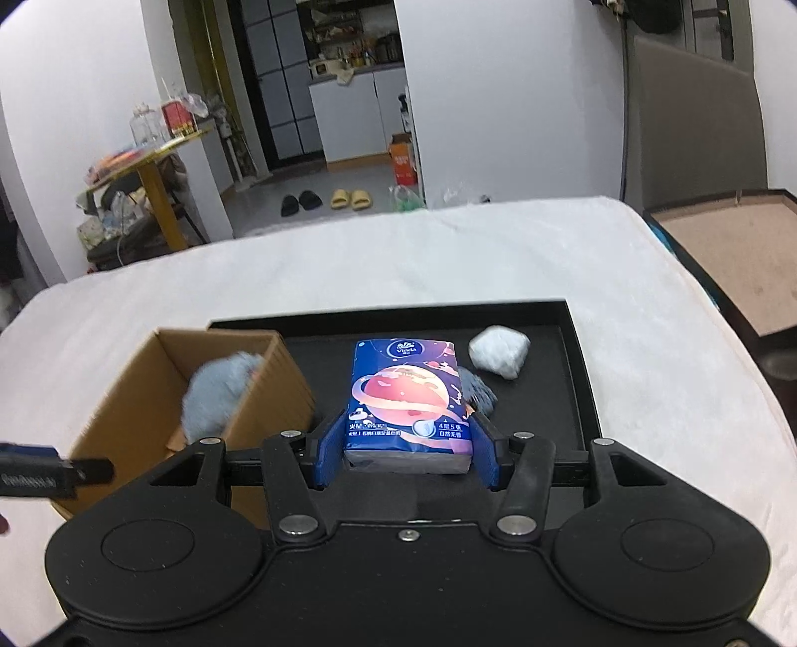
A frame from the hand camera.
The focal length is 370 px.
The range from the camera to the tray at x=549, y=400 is 10.5 inches.
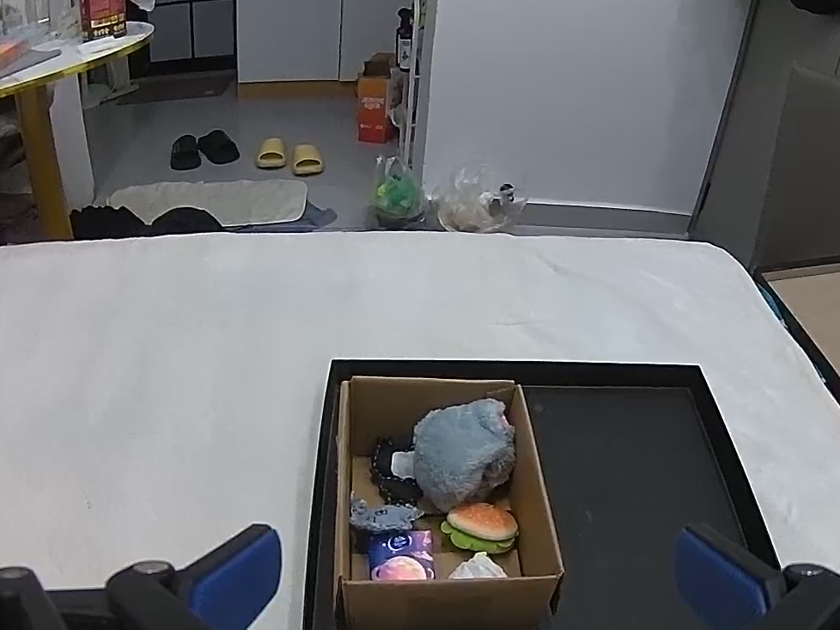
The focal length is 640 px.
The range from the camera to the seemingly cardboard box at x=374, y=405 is 19.7 inches.
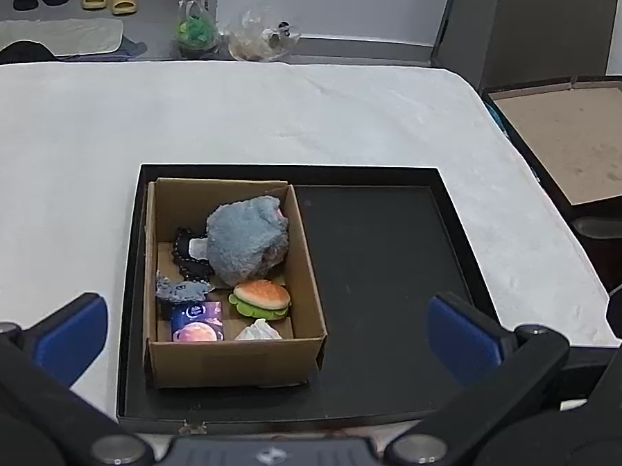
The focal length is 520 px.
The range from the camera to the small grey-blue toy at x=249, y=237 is 18.4 inches.
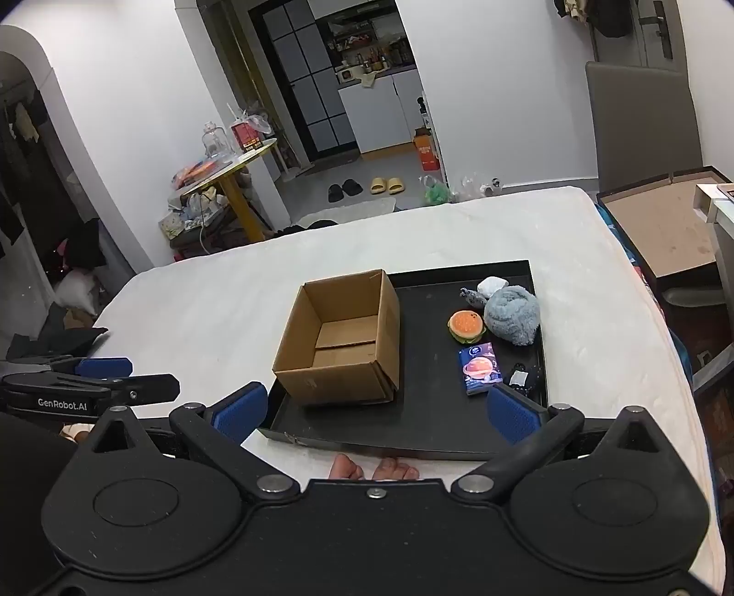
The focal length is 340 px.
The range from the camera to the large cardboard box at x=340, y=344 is 20.9 inches.
